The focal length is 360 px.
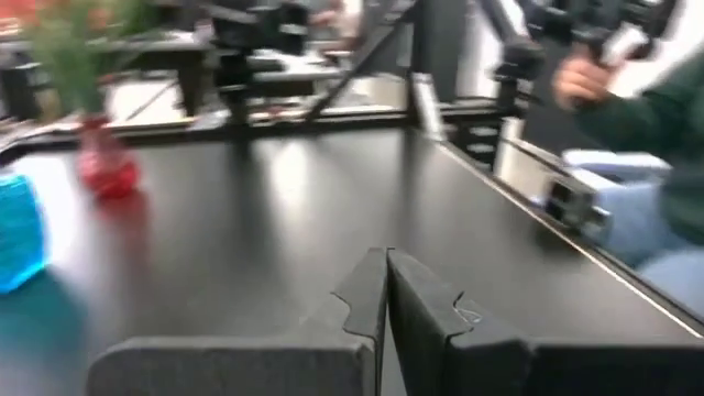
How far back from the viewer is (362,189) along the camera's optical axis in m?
0.482

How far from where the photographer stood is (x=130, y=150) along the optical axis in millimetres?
601

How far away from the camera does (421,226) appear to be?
0.402 metres

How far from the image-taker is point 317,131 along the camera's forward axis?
0.698m

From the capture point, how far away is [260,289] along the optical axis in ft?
1.012

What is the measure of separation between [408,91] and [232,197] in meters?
0.447

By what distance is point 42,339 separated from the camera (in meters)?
0.259

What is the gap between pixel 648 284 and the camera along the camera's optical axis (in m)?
0.319

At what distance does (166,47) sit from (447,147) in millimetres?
727

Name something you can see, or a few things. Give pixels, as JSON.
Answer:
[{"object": "green sleeve", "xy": [645, 110]}]

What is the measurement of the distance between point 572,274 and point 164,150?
2.017 feet

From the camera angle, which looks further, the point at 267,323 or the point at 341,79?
the point at 341,79

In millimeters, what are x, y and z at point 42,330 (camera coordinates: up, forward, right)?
(-98, 266, -236)

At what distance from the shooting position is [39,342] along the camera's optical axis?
25.7 cm

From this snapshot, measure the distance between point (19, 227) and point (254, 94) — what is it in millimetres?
450

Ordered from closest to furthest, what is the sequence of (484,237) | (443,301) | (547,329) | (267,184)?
(443,301), (547,329), (484,237), (267,184)

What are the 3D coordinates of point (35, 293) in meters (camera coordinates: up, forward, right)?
(-0.079, 0.302, -0.273)

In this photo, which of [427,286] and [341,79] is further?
[341,79]
